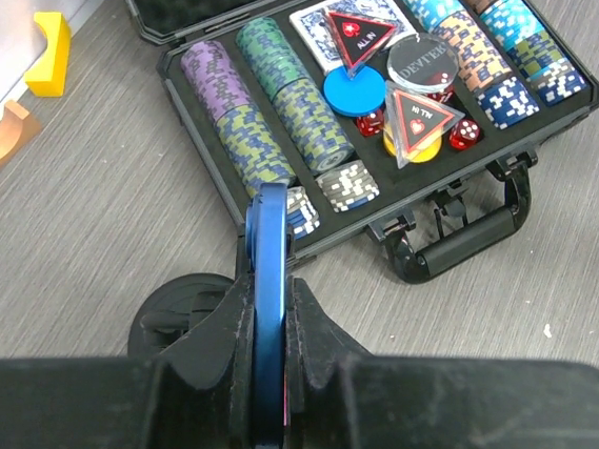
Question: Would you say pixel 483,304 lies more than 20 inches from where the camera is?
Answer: no

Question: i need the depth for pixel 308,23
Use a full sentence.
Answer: The distance from the camera to pixel 308,23 is 15.4 inches.

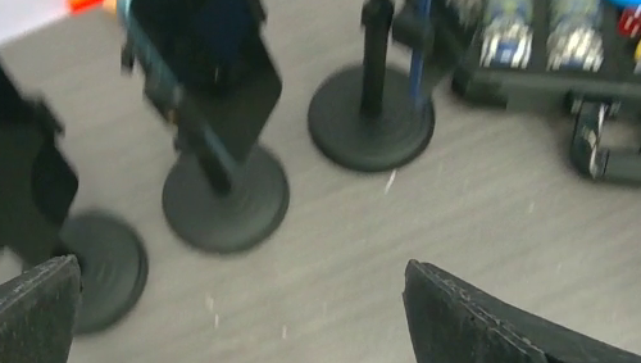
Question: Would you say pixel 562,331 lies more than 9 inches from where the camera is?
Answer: no

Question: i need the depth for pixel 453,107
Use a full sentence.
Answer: The distance from the camera to pixel 453,107 is 20.5 inches.

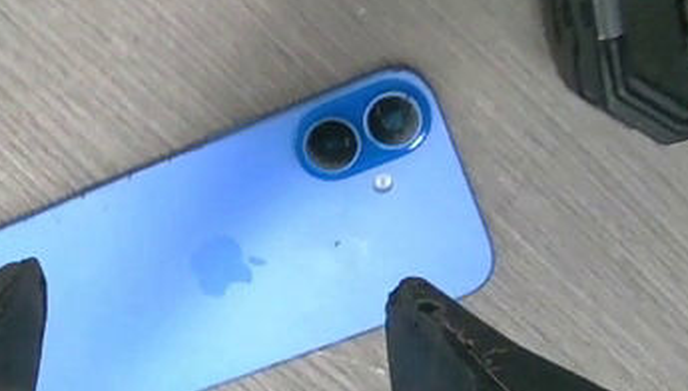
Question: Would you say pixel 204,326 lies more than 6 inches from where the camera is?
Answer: yes

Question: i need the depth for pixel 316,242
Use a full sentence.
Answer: The distance from the camera to pixel 316,242 is 9.9 inches.

